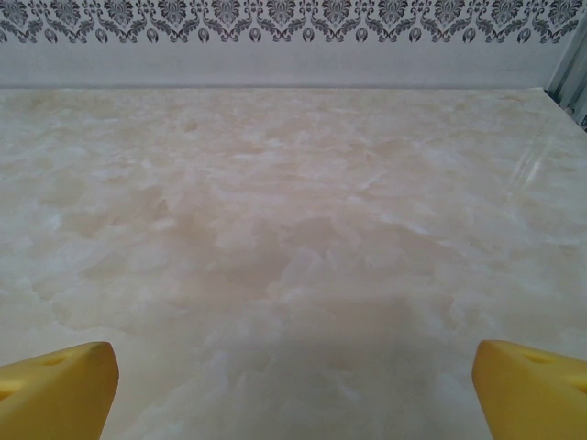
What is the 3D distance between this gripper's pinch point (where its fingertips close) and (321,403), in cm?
9.2

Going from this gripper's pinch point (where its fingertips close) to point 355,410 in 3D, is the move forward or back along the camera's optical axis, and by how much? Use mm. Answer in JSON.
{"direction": "forward", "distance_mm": 74}

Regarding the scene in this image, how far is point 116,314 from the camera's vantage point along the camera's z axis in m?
0.20

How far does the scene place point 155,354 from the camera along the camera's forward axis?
18.7cm

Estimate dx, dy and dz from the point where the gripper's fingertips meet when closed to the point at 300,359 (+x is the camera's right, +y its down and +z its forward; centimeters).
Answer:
(0.3, 3.4, 9.1)

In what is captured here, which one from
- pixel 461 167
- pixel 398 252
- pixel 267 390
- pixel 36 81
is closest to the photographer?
pixel 267 390

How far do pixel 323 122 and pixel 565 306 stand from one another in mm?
242

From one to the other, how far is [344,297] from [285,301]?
0.03 meters

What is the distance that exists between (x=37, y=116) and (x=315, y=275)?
13.44 inches

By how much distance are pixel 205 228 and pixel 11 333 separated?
123mm

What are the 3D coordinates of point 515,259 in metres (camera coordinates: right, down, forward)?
(0.142, 0.023, 0.228)

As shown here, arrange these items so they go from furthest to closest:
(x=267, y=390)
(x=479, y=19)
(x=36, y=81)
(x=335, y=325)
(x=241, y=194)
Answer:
1. (x=36, y=81)
2. (x=479, y=19)
3. (x=241, y=194)
4. (x=335, y=325)
5. (x=267, y=390)

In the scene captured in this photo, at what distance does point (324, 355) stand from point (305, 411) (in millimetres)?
29

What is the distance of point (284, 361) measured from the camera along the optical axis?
184 mm

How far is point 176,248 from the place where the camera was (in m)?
0.24

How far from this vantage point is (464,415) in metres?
0.16

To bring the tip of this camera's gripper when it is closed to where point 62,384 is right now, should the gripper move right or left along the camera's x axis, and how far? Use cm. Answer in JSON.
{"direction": "left", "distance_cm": 4.8}

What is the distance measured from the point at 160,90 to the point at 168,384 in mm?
333

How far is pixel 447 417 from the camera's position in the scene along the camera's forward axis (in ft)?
0.54

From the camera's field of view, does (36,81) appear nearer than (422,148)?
No

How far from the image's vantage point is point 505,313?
20.1 centimetres

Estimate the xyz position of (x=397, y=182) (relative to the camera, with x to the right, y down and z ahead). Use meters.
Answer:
(0.082, -0.032, 0.284)

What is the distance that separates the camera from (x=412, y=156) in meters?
0.31

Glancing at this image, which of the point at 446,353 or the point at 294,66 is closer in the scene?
the point at 446,353

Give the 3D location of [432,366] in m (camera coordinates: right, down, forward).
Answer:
(0.070, 0.072, 0.181)

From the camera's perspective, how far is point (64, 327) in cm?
19.8

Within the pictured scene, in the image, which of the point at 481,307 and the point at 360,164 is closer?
the point at 481,307
